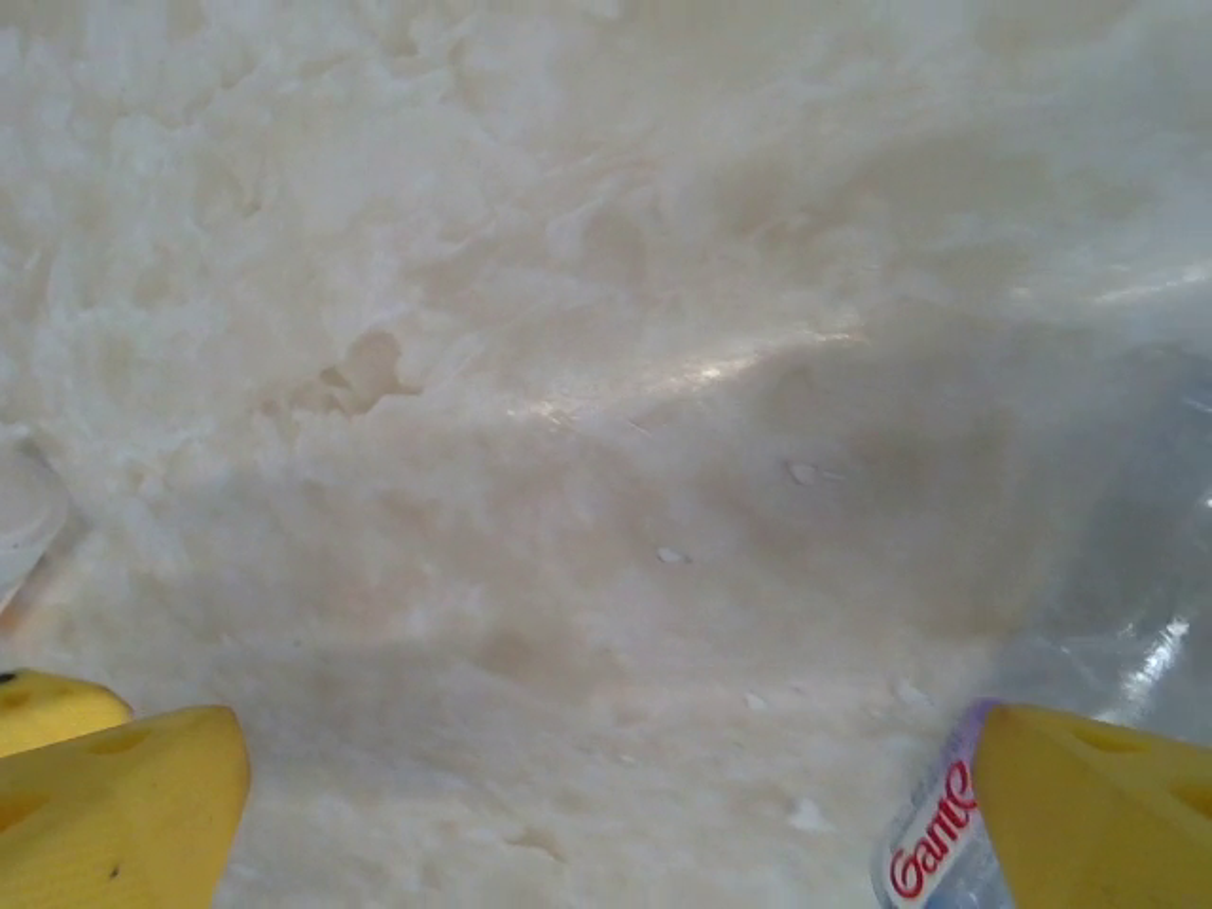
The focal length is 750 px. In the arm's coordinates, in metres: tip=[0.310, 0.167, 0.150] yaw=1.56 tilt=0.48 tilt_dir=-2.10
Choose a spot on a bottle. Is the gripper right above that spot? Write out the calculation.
Bottle: pixel (1118, 633)
Where the gripper would land: (806, 487)
Error right in the picture ≈ 0.082 m
Error up in the picture ≈ -0.032 m
Picture right, in the arm's axes = (cos(yaw), sin(yaw)) = (cos(1.56), sin(1.56)) = (0.011, 1.000)
Picture up, in the arm's axes = (-sin(yaw), cos(yaw)) = (-1.000, 0.011)
Move = error right · picture right + error up · picture up = 0.082 · (0.011, 1.000) + (-0.032) · (-1.000, 0.011) = (0.033, 0.082) m
Target = tip + move = (0.310, 0.167) + (0.033, 0.082) = (0.343, 0.249) m
Distance to move = √(0.033² + 0.082²) = 0.088 m
Lined up (within 0.02 m)? 0.088 ≥ 0.02, so no
